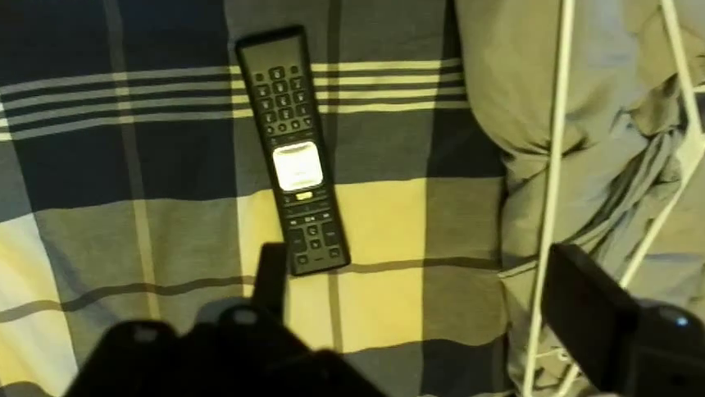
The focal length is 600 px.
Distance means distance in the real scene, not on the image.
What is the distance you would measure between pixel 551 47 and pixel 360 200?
0.593ft

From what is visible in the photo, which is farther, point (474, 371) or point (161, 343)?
point (474, 371)

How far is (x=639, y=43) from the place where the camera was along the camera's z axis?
0.41 m

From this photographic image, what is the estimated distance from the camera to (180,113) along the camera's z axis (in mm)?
436

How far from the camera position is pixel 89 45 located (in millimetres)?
400

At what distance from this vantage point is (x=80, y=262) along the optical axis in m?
0.45

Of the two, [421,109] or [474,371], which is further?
[474,371]

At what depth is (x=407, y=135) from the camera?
0.47 metres

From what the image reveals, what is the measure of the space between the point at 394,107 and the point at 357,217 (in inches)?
3.72

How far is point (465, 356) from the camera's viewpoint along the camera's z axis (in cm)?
55.5

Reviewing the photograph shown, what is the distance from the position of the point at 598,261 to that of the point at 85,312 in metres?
0.40

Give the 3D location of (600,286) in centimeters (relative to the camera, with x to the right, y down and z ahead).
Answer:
(5.5, 2.0, 13.9)

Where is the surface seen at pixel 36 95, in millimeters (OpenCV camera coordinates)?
(-216, -71, 398)

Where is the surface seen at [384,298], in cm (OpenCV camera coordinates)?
(2.7, 8.7, 52.5)

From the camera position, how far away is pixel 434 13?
439mm

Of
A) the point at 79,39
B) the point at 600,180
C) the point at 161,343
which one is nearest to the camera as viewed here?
the point at 161,343

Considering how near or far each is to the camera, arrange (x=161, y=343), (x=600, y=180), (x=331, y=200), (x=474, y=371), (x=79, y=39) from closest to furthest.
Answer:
(x=161, y=343), (x=79, y=39), (x=600, y=180), (x=331, y=200), (x=474, y=371)

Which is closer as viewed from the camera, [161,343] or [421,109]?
[161,343]

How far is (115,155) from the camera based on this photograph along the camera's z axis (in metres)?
0.43

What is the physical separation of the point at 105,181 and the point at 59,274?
0.08 m

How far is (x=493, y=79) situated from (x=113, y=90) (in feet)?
0.87

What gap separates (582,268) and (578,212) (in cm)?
31.9

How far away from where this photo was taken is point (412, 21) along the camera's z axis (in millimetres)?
440
